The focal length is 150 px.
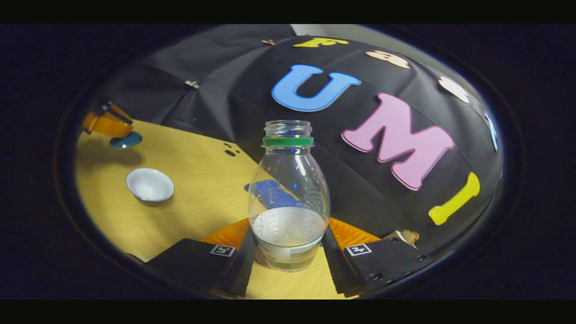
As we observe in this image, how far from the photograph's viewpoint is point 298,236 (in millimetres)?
98

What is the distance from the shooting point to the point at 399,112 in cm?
39.7

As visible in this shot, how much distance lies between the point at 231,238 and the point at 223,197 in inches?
9.17

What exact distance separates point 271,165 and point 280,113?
0.62 m

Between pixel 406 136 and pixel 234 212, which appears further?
pixel 406 136

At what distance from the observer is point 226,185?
0.36 m

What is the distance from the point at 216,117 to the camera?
667 mm

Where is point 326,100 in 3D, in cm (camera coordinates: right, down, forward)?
(17.9, -36.0, 53.2)

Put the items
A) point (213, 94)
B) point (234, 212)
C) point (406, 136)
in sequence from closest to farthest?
point (234, 212)
point (406, 136)
point (213, 94)

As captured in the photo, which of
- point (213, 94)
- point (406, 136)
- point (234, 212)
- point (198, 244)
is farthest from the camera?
point (213, 94)

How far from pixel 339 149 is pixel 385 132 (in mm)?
204

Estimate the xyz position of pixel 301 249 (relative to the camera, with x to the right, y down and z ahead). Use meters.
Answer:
(0.013, 0.064, 0.101)

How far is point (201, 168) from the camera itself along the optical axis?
34.8 centimetres

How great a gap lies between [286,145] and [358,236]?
94 millimetres

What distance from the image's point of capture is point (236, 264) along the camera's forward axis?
0.227ft

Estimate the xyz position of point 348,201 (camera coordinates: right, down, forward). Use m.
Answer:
(0.260, 0.117, 0.551)

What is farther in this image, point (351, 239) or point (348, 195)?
point (348, 195)

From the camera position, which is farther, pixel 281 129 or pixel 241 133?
pixel 241 133

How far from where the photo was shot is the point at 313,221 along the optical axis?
98mm

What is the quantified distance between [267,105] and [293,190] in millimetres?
668

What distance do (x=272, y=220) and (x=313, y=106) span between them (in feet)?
2.00

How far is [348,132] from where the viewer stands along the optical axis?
1.716ft

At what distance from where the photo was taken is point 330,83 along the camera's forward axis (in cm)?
50.4
